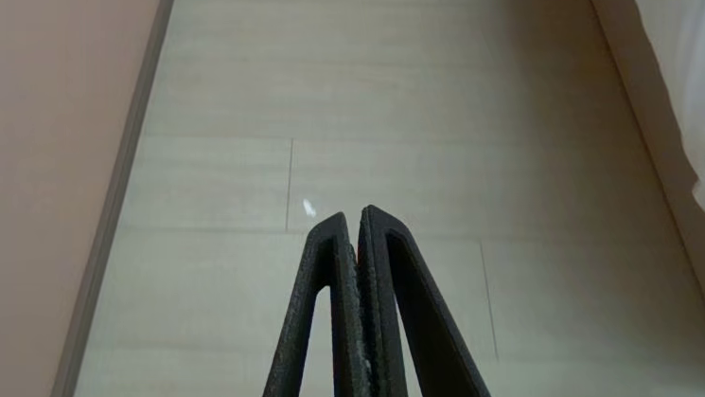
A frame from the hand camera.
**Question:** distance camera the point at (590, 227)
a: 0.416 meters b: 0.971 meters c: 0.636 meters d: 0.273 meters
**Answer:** b

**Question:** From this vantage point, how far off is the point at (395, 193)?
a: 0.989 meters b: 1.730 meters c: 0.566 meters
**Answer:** a

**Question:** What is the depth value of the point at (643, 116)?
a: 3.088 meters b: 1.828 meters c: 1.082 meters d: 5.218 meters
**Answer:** c

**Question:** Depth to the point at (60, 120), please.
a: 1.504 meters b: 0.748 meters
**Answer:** b

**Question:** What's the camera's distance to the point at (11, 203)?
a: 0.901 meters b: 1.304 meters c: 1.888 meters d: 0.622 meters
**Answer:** d

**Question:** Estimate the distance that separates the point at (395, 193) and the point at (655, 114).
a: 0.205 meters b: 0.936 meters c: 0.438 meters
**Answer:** c

